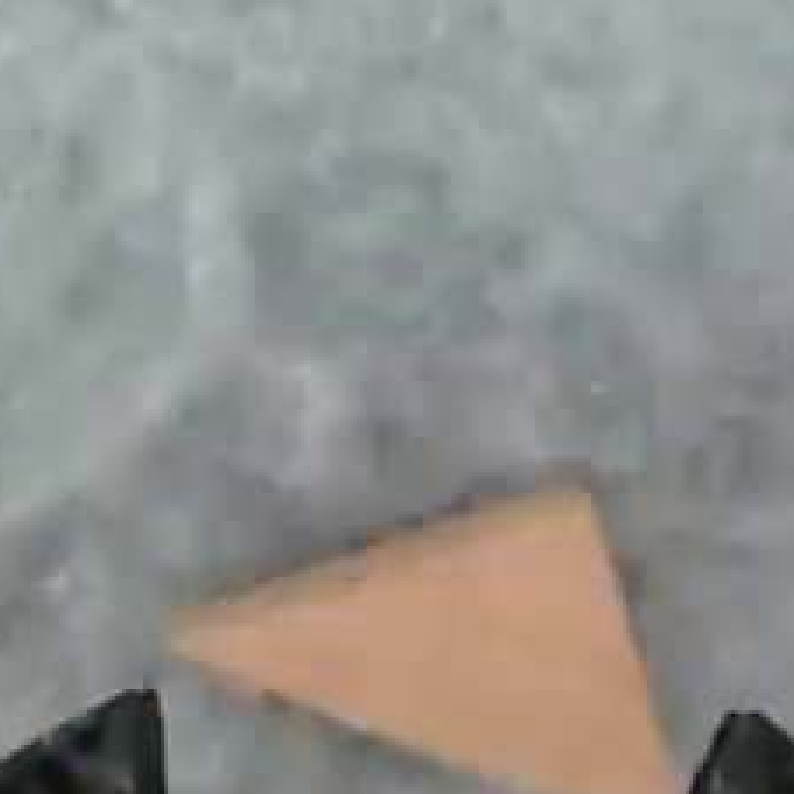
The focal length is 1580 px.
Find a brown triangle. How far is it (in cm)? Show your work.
Position in the image: (484, 638)
Edge pixels: (414, 751), (504, 505)
Span in pixels = √((504 - 414)² + (751 - 505)²) = 262 px
Physical span ≈ 2.2 cm
Depth = focal length × physical span / span in pixels = 1580 × 2.2 / 262 = 13.3 cm
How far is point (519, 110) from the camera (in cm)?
11.9
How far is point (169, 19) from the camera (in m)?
0.115
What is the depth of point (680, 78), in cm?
11.9
